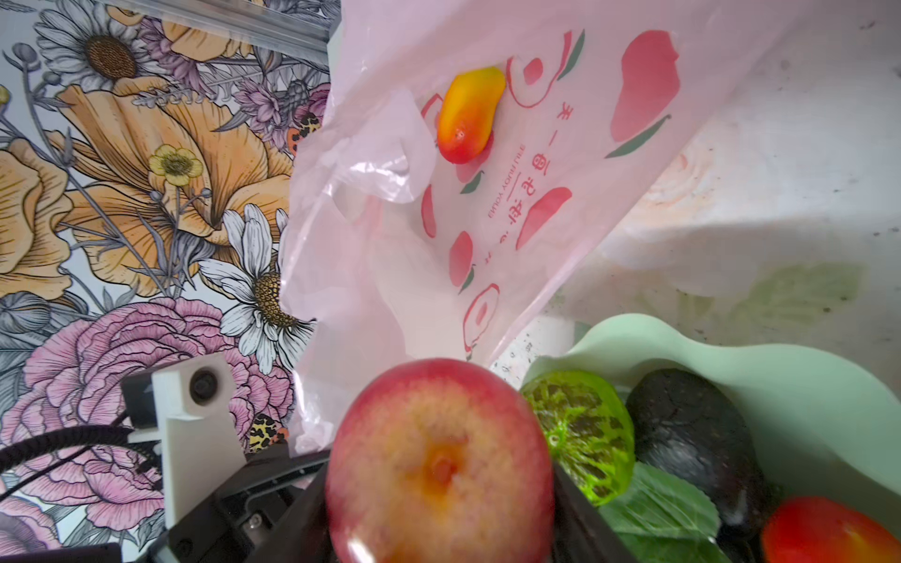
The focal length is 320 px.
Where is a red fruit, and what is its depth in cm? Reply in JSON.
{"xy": [439, 483], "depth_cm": 6.6}
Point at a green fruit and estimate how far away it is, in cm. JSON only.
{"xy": [577, 405], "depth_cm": 17.8}
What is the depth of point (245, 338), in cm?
58.4
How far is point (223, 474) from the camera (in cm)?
20.1
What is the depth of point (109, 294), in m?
0.472
